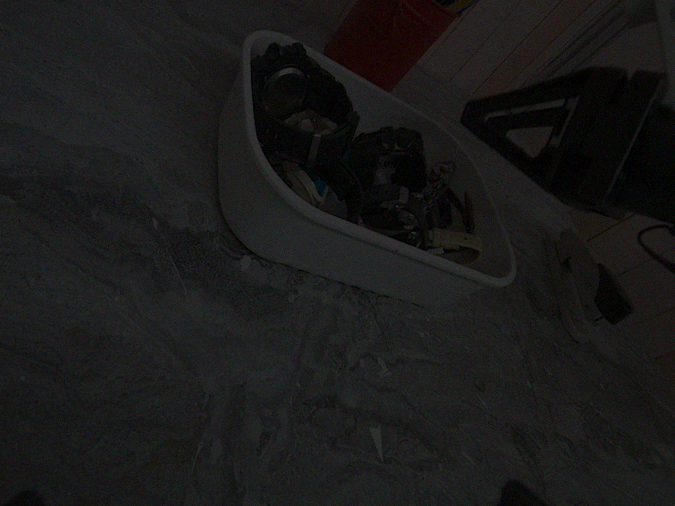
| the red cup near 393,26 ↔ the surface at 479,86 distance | 42.5cm |
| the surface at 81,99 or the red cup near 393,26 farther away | The red cup near 393,26 |
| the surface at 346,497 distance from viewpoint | 24.8cm |
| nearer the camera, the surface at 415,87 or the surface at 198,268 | The surface at 198,268 |
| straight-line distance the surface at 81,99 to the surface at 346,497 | 27.1cm |
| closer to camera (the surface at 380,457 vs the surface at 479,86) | The surface at 380,457 |
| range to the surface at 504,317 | 45.7cm |
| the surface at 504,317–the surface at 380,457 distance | 22.9cm |
